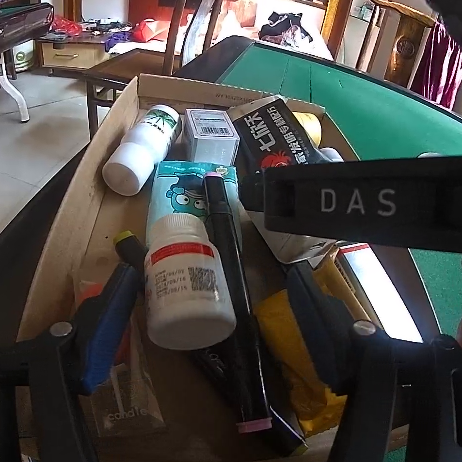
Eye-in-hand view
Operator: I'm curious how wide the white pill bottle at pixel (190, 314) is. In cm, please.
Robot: I'd put it at 3.2 cm.
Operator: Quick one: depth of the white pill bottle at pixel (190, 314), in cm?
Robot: About 9.8 cm from the camera.
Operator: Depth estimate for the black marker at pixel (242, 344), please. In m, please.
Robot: 0.110 m or so.
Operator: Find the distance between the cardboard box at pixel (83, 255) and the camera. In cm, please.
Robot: Its depth is about 15.9 cm.
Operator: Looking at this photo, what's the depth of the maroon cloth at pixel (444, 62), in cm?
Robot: Close to 90.2 cm.
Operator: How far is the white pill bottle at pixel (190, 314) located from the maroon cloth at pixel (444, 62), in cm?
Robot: ~141.3 cm
